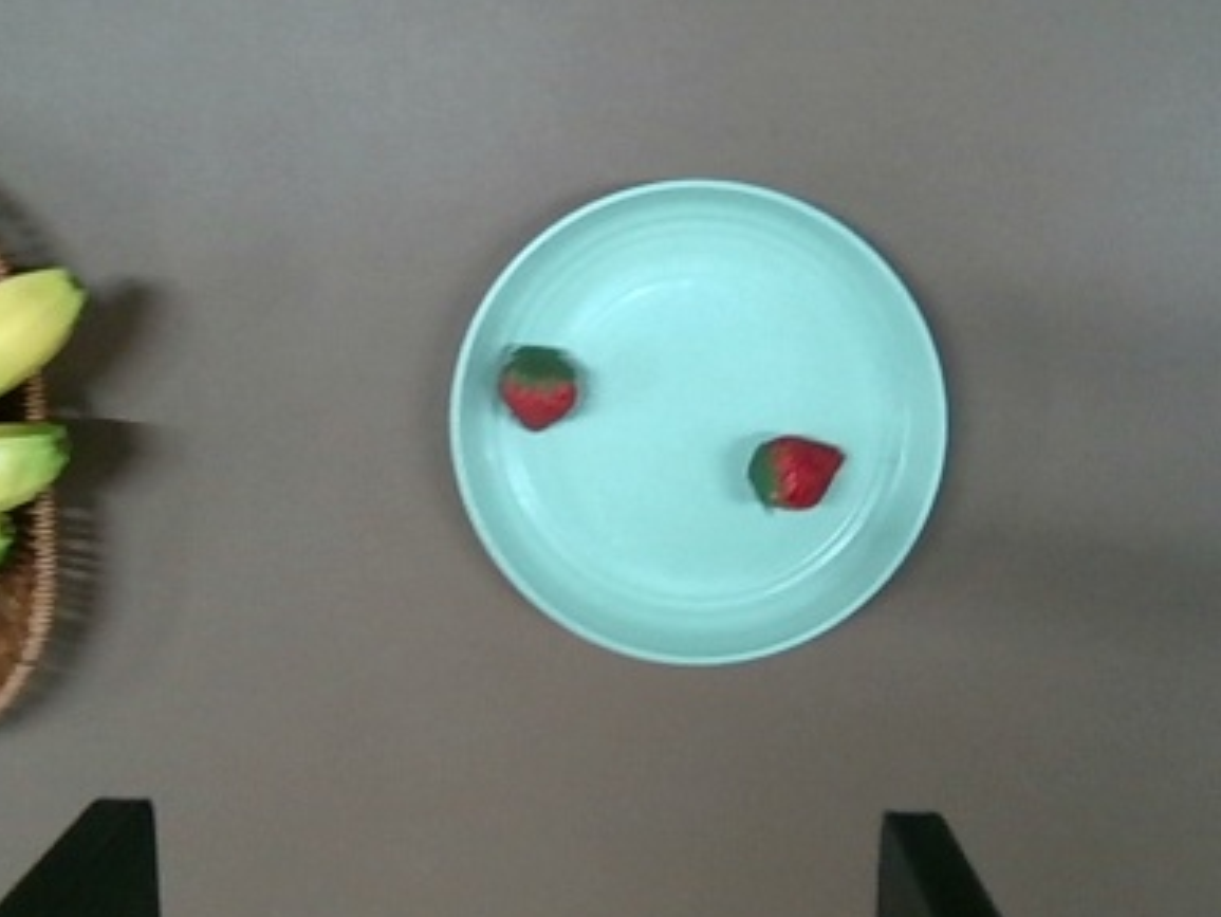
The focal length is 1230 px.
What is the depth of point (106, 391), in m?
0.548
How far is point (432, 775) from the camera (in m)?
0.566
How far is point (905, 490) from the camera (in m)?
0.504
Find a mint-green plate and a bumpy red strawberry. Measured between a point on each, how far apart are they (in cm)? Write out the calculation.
Mint-green plate: pixel (724, 315), depth ≈ 51.1 cm
Bumpy red strawberry: pixel (794, 468), depth ≈ 49.7 cm
Difference in the image plane ≈ 6.8 cm
Depth difference = 51.1 - 49.7 = 1.4 cm
Total distance = √(difference in the image plane² + depth difference²) = √(6.8² + 1.4²) = 6.9 cm
